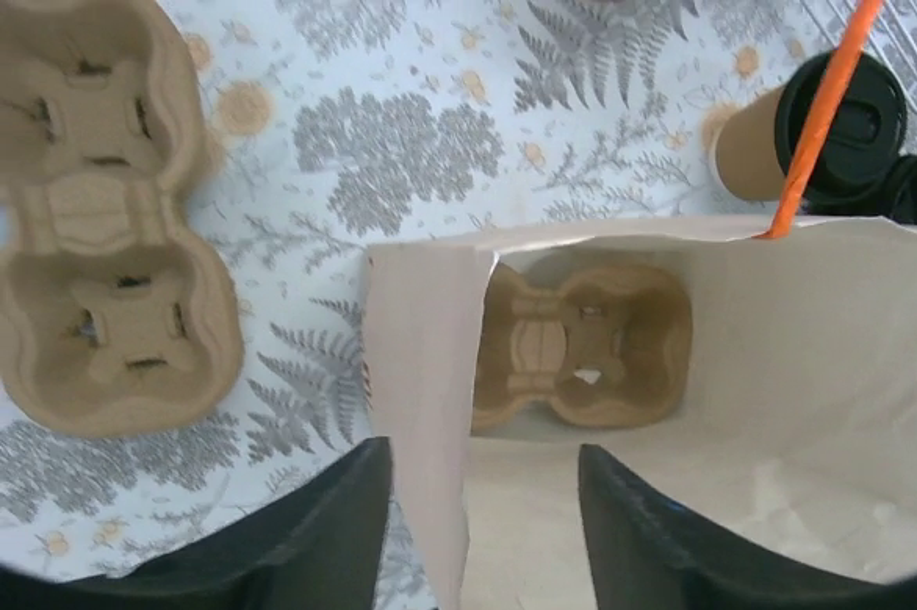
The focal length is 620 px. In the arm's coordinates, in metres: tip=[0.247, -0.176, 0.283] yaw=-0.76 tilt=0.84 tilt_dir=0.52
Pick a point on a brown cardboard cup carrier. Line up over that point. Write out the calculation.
Brown cardboard cup carrier: at (122, 344)
Where the gripper would land: (366, 376)
Offset right in the image ≈ -0.132 m
Offset up in the image ≈ 0.020 m
Image right, in the arm's axes = (cos(yaw), sin(yaw)) = (cos(-0.76), sin(-0.76)) = (0.725, -0.689)
Image up, in the arm's axes = (-sin(yaw), cos(yaw)) = (0.689, 0.725)
Move = offset right × image right + offset up × image up = -0.132 × (0.725, -0.689) + 0.020 × (0.689, 0.725) = (-0.082, 0.105) m
Target = tip + move = (0.247, -0.176) + (-0.082, 0.105) = (0.165, -0.071) m
Length of the move = √((-0.082)² + 0.105²) = 0.133 m
Lined up already (within 0.02 m)? 0.133 ≥ 0.02, so no
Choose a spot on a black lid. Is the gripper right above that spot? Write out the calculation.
Black lid: at (864, 141)
Where the gripper would land: (366, 376)
Offset right in the image ≈ 0.282 m
Offset up in the image ≈ 0.144 m
Image right, in the arm's axes = (cos(yaw), sin(yaw)) = (cos(-0.76), sin(-0.76)) = (0.725, -0.689)
Image up, in the arm's axes = (-sin(yaw), cos(yaw)) = (0.689, 0.725)
Move = offset right × image right + offset up × image up = 0.282 × (0.725, -0.689) + 0.144 × (0.689, 0.725) = (0.304, -0.090) m
Target = tip + move = (0.247, -0.176) + (0.304, -0.090) = (0.551, -0.266) m
Length of the move = √(0.304² + (-0.090)²) = 0.317 m
Lined up (within 0.02 m)? 0.317 ≥ 0.02, so no
